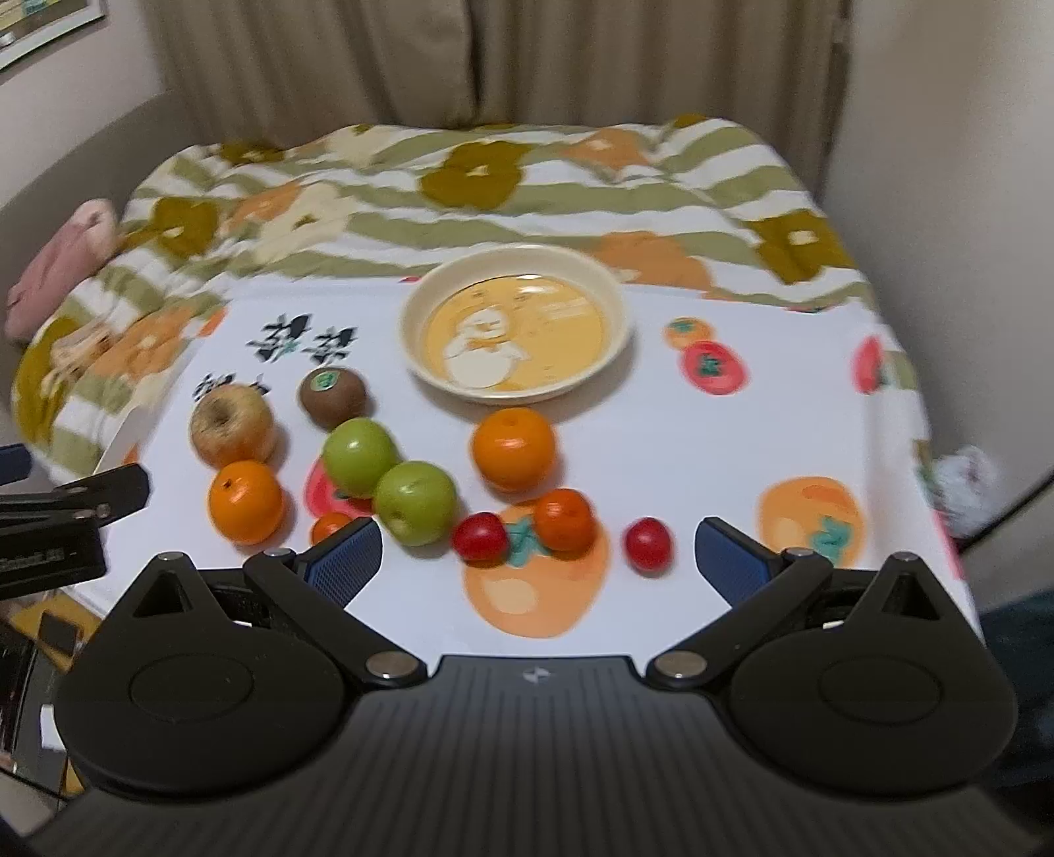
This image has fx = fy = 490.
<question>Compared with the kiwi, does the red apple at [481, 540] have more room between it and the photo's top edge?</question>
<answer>yes</answer>
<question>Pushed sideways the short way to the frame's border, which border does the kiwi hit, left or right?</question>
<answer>left</answer>
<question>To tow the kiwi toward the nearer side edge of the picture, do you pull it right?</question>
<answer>no</answer>
